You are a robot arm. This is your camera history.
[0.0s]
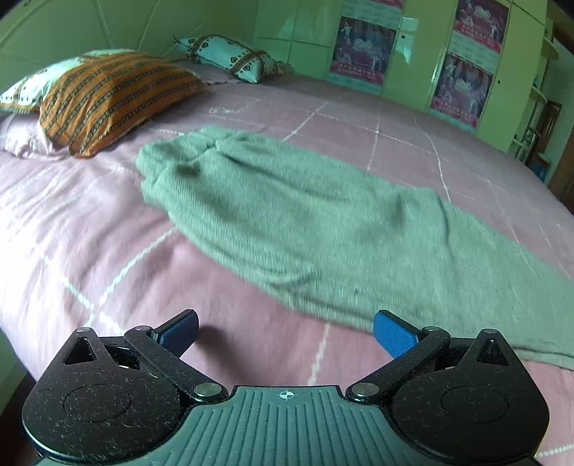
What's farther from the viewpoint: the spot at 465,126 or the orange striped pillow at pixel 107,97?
the spot at 465,126

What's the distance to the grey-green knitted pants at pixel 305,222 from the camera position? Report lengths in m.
about 0.242 m

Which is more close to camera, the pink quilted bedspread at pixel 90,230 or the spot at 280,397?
the spot at 280,397

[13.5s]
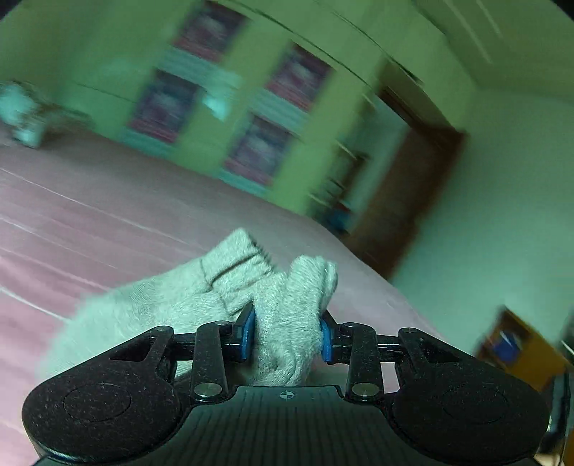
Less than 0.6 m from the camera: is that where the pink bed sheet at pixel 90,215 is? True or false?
true

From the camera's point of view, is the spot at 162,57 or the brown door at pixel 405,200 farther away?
the brown door at pixel 405,200

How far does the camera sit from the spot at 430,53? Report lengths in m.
about 1.804 m

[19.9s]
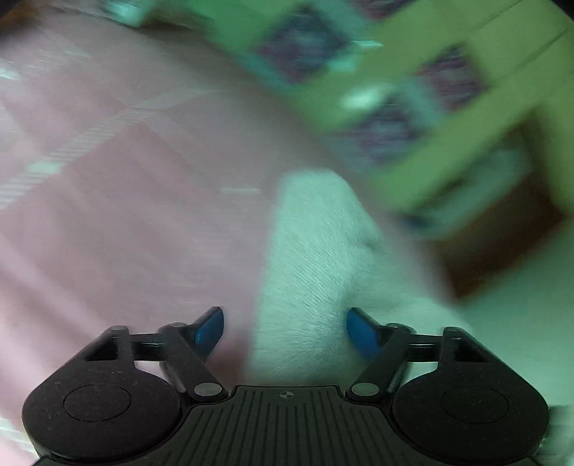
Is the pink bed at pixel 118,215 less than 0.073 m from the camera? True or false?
false

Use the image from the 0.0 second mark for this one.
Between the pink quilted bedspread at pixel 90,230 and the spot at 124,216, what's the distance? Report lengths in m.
about 0.036 m

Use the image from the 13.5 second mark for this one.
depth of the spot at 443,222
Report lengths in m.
about 2.319 m

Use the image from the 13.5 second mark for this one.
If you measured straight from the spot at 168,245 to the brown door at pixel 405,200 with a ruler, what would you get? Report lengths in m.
about 2.704 m

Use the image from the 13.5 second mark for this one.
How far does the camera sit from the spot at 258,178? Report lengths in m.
about 1.924 m

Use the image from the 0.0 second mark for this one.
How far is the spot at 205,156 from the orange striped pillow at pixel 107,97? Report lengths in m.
about 0.281 m

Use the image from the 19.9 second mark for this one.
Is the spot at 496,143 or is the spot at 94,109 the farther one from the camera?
the spot at 496,143

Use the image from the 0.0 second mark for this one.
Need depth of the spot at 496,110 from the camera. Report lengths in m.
about 1.298 m

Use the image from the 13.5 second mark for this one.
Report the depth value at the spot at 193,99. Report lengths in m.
about 1.495 m

